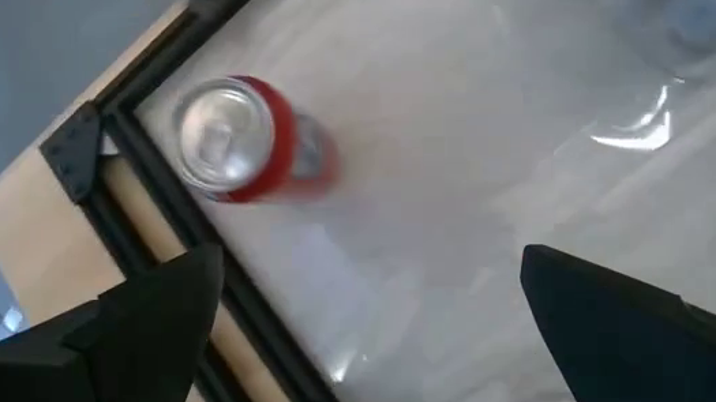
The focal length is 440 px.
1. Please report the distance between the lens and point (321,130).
337 mm.
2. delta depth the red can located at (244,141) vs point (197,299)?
126 mm.
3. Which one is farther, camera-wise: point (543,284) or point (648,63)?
Point (648,63).
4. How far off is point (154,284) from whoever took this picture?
79 mm.
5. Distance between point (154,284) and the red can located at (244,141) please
146 mm.
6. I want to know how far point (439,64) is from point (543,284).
248 mm.
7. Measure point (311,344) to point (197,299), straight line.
261 mm.
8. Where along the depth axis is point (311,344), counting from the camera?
337 mm.
